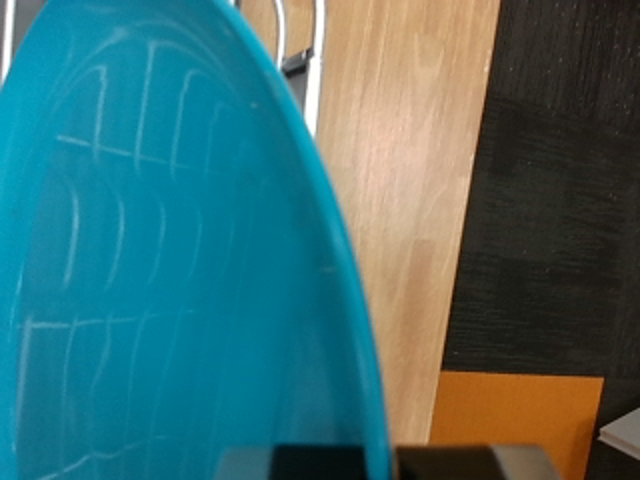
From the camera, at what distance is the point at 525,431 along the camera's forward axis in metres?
1.473

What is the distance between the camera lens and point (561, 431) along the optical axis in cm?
151.9

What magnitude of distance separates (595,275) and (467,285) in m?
0.375

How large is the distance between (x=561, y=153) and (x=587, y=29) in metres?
0.283

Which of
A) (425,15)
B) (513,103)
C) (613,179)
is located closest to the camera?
(425,15)

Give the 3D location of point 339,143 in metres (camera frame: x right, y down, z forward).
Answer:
(0.005, -0.059, 0.374)

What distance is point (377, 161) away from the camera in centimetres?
38.6

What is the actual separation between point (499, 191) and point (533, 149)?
12.8 cm

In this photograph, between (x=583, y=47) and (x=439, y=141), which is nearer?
(x=439, y=141)

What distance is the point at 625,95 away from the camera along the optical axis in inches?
57.63

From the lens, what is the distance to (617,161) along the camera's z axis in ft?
4.866

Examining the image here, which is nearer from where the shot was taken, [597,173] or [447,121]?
[447,121]

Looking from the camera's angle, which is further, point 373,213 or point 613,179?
point 613,179

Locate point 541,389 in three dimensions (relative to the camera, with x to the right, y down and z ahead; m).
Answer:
(0.506, 0.360, 1.478)

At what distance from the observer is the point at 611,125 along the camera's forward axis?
146.1cm

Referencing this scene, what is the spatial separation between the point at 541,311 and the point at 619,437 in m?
0.339

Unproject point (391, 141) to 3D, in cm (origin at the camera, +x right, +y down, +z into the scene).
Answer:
(3.9, -6.2, 38.8)

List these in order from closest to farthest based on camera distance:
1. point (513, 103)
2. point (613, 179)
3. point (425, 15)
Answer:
point (425, 15) < point (513, 103) < point (613, 179)

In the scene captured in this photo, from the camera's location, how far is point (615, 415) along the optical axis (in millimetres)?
1589

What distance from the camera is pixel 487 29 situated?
16.07 inches

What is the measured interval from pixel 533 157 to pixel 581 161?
0.141 meters

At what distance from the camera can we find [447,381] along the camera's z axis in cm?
136.4

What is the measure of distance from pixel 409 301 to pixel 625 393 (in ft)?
4.671
